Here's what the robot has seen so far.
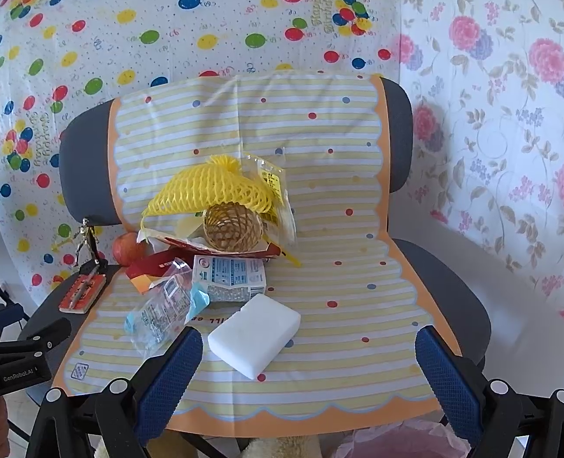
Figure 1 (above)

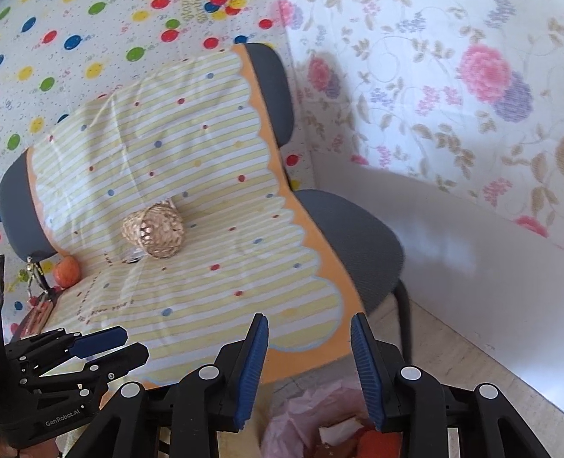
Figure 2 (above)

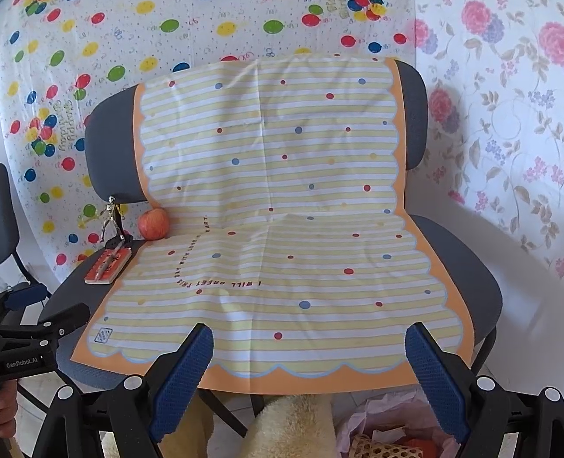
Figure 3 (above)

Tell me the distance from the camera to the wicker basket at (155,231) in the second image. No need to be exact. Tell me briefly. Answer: About 41 centimeters from the camera.
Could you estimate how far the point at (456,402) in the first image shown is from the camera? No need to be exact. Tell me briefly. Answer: Roughly 6 centimeters.
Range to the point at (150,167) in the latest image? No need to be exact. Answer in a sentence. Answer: I'd estimate 53 centimeters.
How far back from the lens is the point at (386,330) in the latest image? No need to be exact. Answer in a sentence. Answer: The depth is 30 centimeters.
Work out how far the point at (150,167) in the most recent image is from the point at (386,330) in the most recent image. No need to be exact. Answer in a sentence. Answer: It's about 55 centimeters.
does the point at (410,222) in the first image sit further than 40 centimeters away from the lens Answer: Yes.
